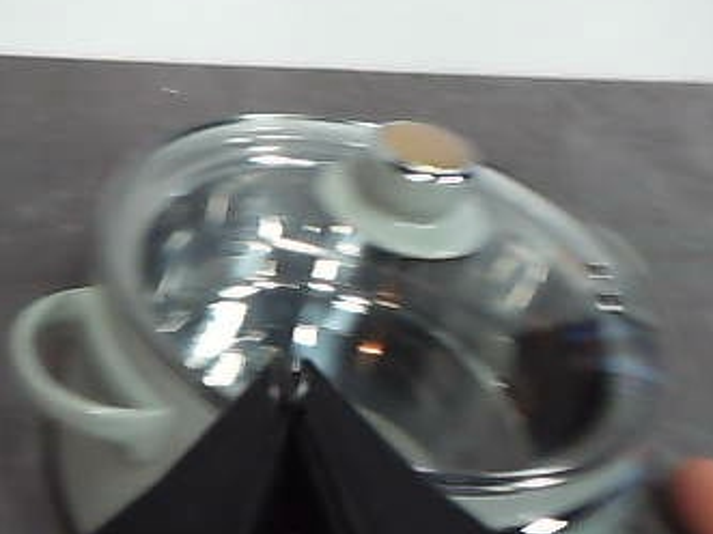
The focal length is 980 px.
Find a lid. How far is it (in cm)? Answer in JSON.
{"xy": [477, 321], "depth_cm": 49.8}
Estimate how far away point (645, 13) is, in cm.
101.9
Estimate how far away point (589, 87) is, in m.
1.02
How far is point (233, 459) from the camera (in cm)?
10.0
